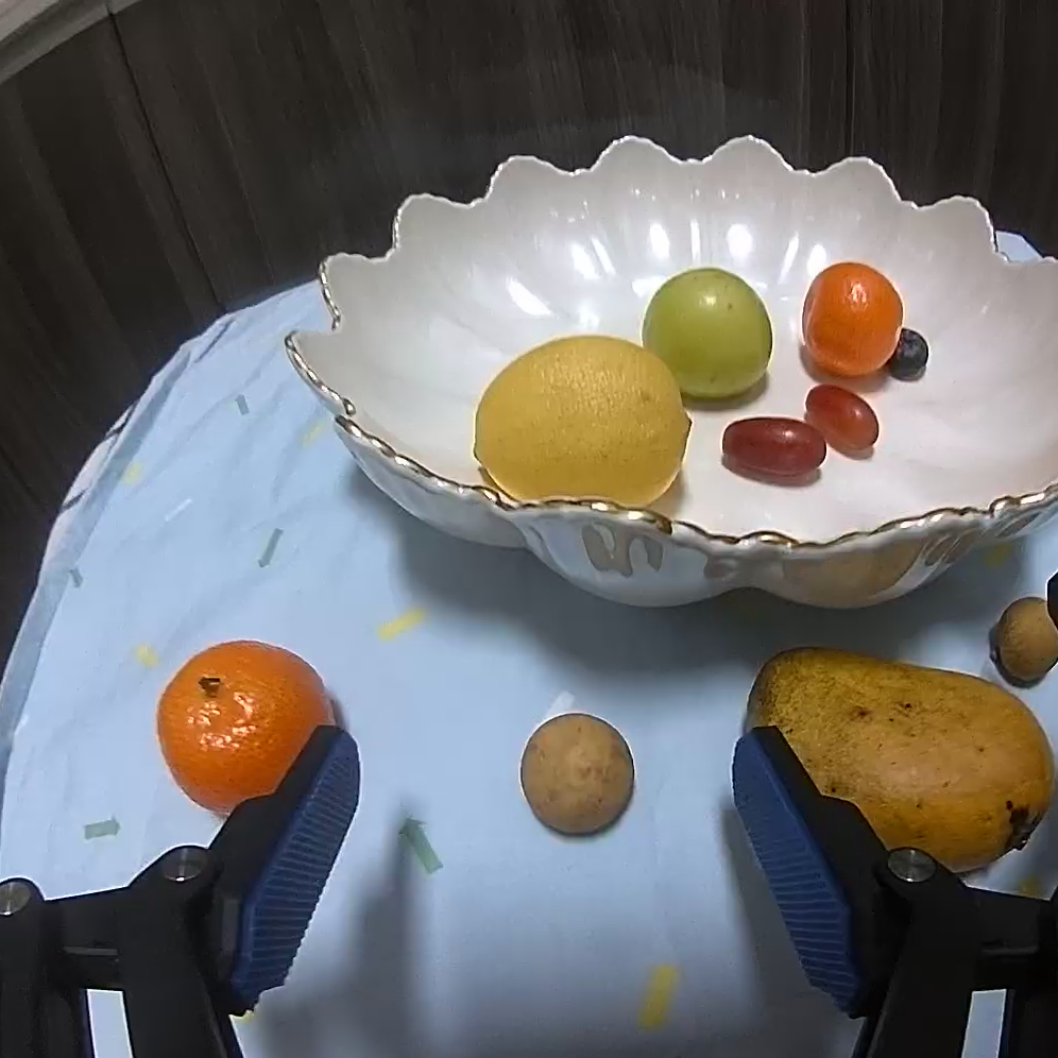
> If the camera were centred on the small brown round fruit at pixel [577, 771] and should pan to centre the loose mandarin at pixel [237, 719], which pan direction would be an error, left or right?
Right
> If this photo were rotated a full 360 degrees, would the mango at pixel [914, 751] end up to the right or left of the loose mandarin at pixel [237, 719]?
Right
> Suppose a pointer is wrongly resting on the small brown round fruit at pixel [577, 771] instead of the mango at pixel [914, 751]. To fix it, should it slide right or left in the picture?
Right
